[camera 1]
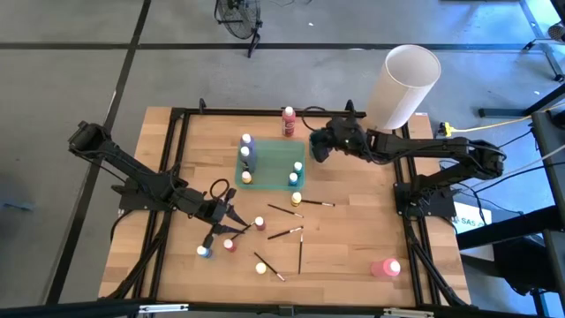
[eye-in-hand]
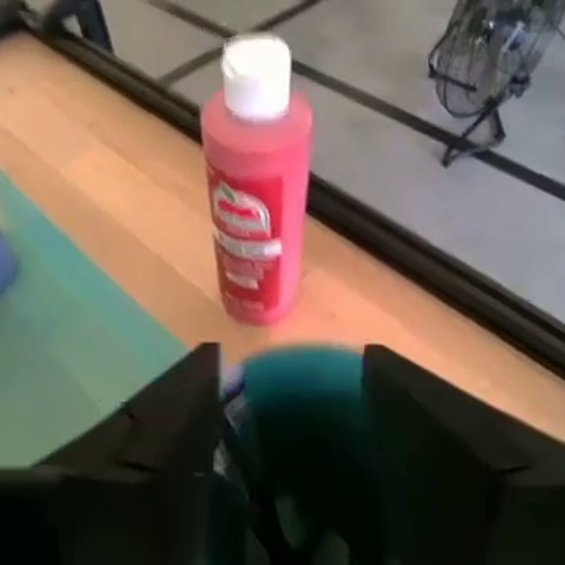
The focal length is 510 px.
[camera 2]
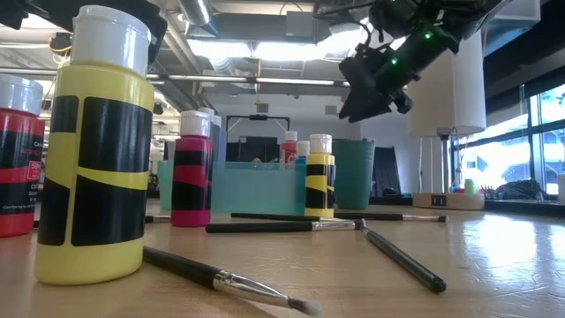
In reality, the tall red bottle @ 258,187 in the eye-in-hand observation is 4.6cm wide.
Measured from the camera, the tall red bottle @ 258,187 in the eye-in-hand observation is 22.4cm away.
